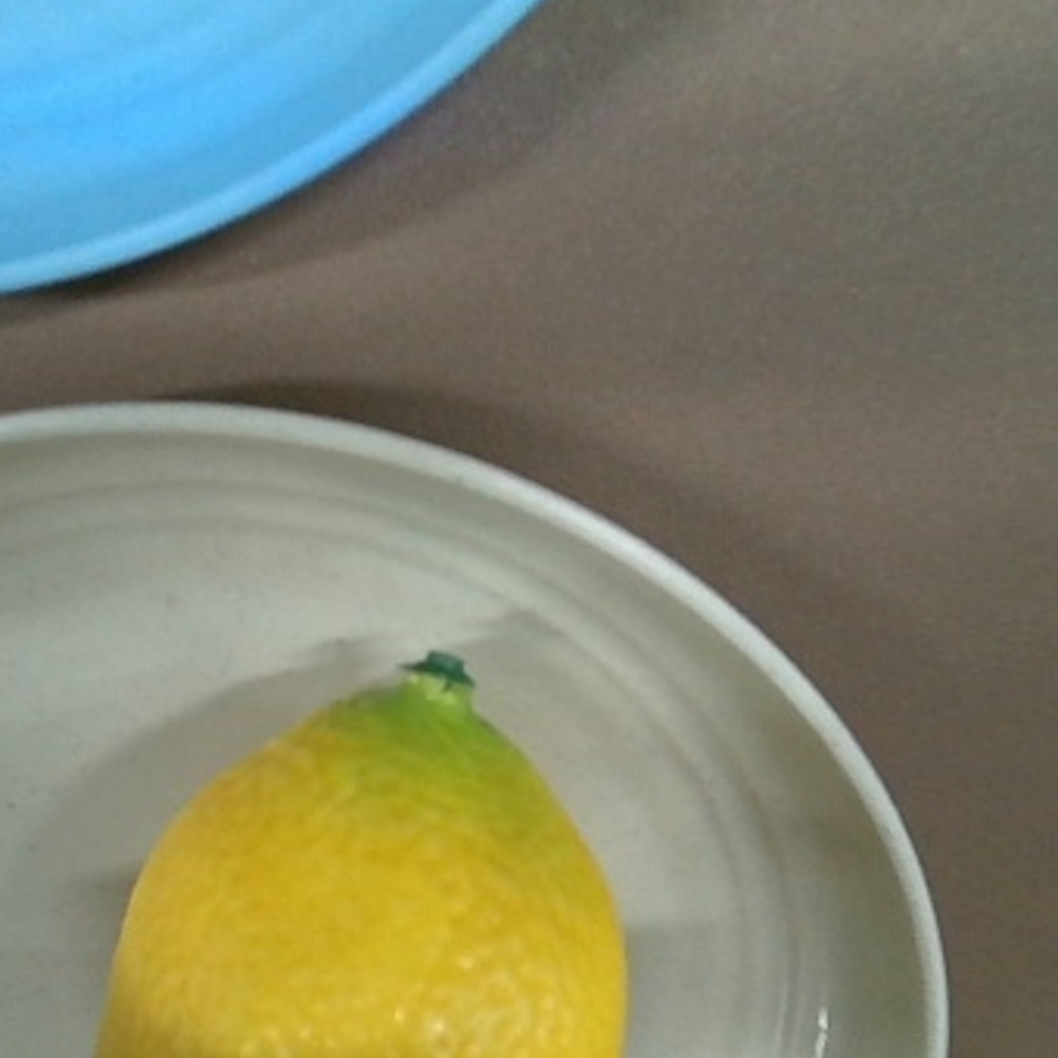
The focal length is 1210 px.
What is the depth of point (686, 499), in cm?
15.5
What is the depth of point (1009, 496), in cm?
15.3
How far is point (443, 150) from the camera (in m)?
0.139
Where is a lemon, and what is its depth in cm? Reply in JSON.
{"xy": [368, 1015], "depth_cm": 12.7}
